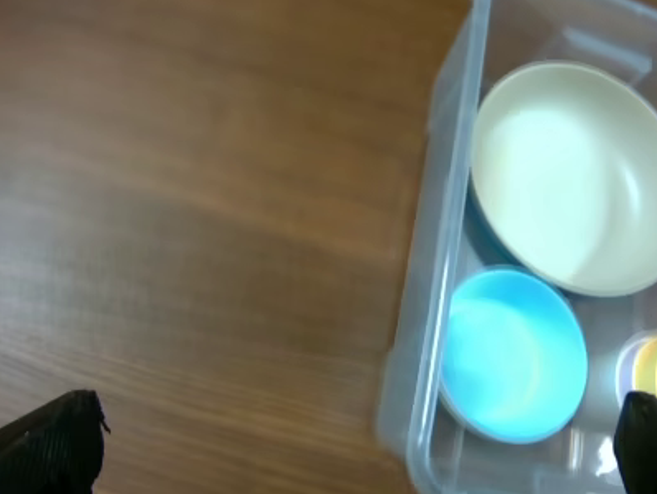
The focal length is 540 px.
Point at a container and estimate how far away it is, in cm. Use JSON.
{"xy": [547, 17], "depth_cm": 43.7}
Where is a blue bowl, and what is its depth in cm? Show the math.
Location: (514, 356)
Edges: (503, 440), (528, 275)
Apparent size = √((528 − 503)² + (440 − 275)²) = 167 px
Real size ≈ 11.7 cm
Distance = focal length × real size / apparent size = 540 × 11.7 / 167 = 37.8 cm
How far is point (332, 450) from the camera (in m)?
0.390
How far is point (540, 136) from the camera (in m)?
0.483
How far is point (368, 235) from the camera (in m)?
0.450
